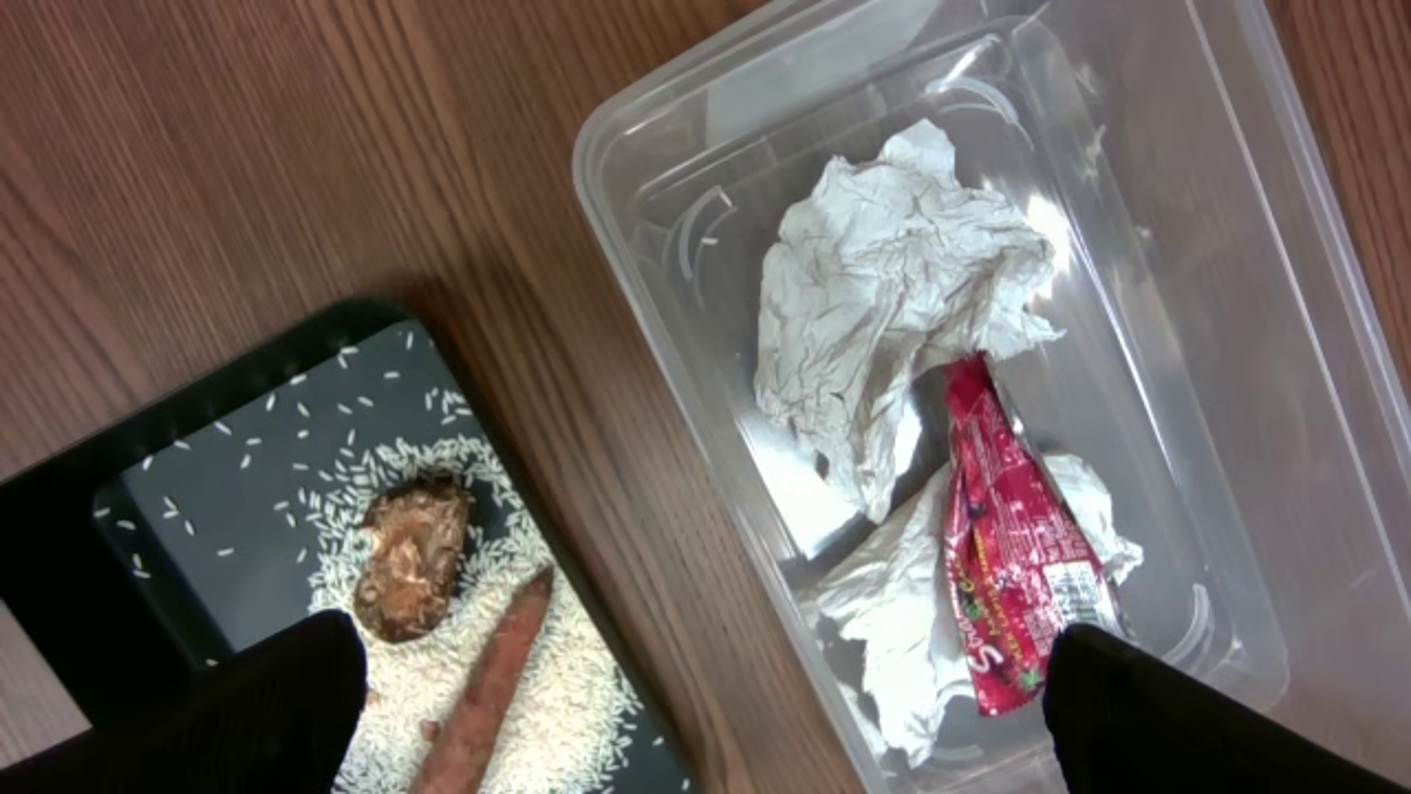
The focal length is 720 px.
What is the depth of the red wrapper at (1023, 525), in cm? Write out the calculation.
Physical size ≈ 4.7 cm
Edge pixels: (944, 547), (1067, 513)
Apparent size = sqrt((1067 - 944)^2 + (547 - 513)^2) = 128 px
Distance from the camera = focal length * physical size / apparent size = 720 * 4.7 / 128 = 26.4 cm
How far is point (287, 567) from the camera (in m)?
0.302
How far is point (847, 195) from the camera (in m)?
0.274
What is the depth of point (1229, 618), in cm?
32.0
